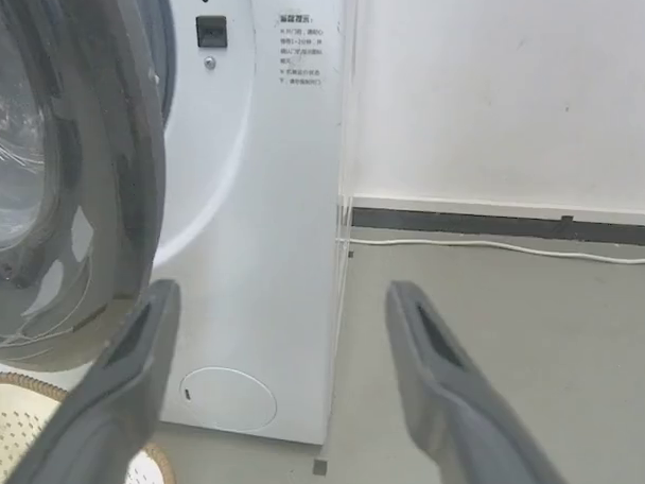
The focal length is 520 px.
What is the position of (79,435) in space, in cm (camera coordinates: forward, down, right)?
(7.1, 2.8, -3.5)

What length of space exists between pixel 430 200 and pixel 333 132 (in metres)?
0.665

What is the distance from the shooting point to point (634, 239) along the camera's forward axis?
101.8cm

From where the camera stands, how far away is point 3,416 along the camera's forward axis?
53.4 cm

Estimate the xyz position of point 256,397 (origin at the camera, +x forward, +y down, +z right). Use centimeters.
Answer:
(57.4, 17.5, -7.5)

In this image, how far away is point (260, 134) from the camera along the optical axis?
0.400m

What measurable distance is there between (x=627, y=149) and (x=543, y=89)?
187 mm

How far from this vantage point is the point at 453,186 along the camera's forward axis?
1.008m

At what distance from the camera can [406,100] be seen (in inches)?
36.66

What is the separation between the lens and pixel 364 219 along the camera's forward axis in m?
1.048

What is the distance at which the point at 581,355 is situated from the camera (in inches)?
31.25

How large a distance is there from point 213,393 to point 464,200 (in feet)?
2.102

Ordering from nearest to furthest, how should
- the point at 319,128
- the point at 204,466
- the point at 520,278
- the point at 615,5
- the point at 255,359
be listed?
the point at 319,128 → the point at 255,359 → the point at 204,466 → the point at 615,5 → the point at 520,278

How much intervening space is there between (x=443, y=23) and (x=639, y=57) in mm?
307

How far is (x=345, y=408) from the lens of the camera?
699 mm

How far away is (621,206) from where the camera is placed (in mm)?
998

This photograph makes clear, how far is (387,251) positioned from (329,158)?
2.060 feet

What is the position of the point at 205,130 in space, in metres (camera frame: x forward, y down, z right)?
(0.422, -0.092, -0.096)

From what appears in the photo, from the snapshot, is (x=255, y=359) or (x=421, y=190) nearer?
(x=255, y=359)

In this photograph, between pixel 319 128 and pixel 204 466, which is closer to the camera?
pixel 319 128

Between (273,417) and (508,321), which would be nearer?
(273,417)

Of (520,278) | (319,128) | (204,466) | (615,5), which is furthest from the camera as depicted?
(520,278)

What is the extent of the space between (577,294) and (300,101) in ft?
2.352
